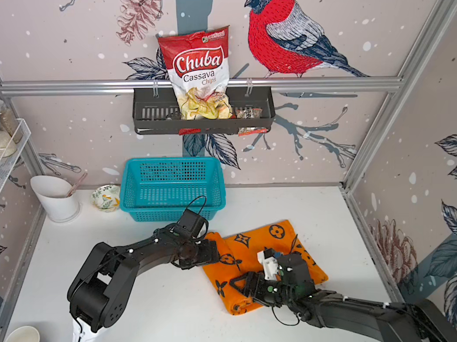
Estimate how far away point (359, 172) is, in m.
1.208
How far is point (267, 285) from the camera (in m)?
0.811
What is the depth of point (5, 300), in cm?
99.7
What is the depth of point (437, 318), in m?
0.478
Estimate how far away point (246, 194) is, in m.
1.240
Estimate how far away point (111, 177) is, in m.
1.256
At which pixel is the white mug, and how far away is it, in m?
(21, 341), 0.779 m
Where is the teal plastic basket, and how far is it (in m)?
(152, 189), 1.235 m
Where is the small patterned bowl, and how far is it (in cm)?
(107, 198), 117.9 cm
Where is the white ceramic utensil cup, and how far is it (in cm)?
(56, 195), 110.8 cm
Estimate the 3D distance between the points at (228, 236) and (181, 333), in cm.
35.8
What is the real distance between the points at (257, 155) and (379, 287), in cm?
60.0
